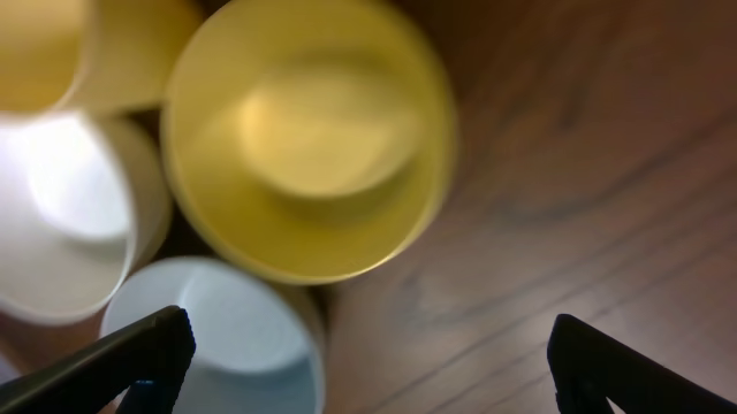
Input: Determine whether the gripper lies to the right or left of the white bowl @ (255, 374) in image coordinates.
A) left B) right
Output: B
Input: which way from the yellow cup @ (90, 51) are the jaws in the image, right or left?
A) right B) left
Output: A
Input: Would getting the yellow cup to the white bowl @ (255, 374) involve moving it closer to the camera or farther from the camera?
A) farther B) closer
Output: A
Input: Destination is the yellow cup. Moving the yellow bowl @ (308, 235) there: closer to the camera or farther from the camera?
A) farther B) closer
Output: B
Input: With the yellow bowl @ (308, 235) as the reference, is the yellow cup to its left or right in the image?
A) right B) left
Output: B
Input: In the image, which vertical direction moves the gripper away from the yellow cup?
A) up B) down
Output: B
